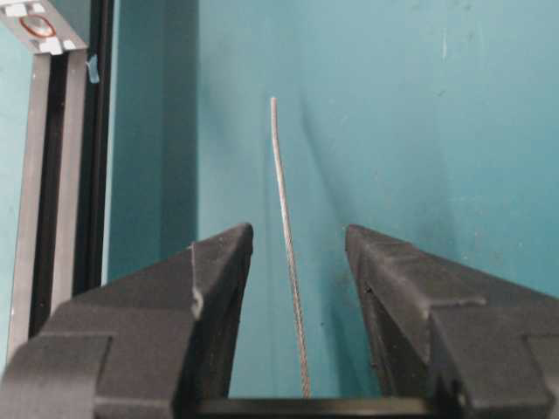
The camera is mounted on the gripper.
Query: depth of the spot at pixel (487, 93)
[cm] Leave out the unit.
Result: 20.7
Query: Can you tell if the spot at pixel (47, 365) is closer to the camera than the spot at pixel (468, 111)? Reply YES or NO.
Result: YES
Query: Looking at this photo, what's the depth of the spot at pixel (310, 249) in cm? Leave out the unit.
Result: 20.0
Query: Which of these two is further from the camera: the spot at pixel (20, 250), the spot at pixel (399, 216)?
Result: spot at pixel (399, 216)
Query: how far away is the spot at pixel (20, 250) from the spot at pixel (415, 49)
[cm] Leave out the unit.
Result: 15.6
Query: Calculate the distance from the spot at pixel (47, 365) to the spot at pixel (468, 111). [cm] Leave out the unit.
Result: 17.7
